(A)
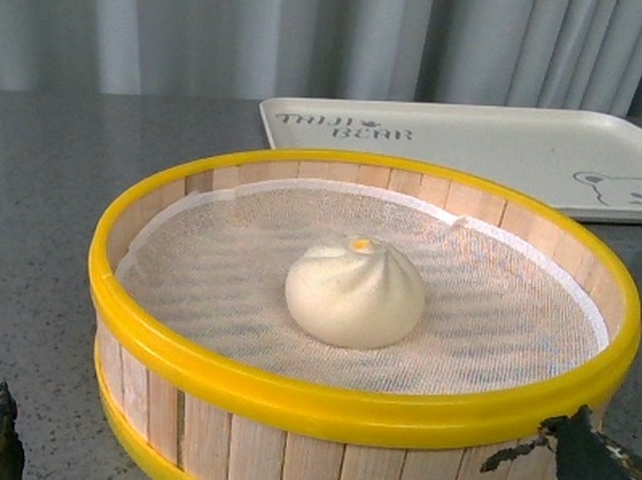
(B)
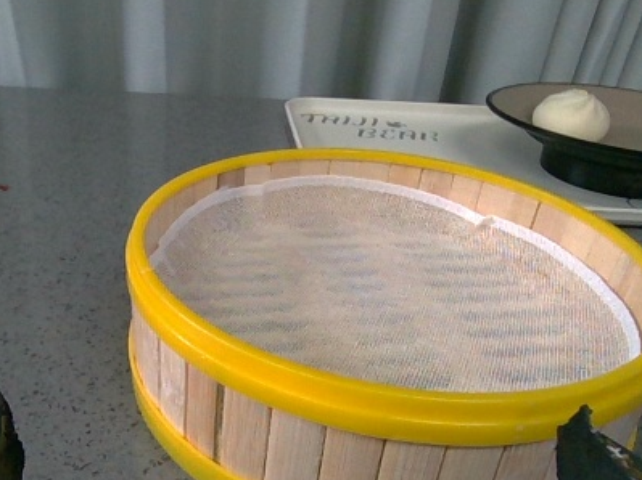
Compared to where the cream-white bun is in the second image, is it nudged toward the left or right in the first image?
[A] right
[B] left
B
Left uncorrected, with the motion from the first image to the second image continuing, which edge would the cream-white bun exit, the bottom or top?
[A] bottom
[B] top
B
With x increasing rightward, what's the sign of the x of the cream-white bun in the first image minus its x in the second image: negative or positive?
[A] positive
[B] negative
B
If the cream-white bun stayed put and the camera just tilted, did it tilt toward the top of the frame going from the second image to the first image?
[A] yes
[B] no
A
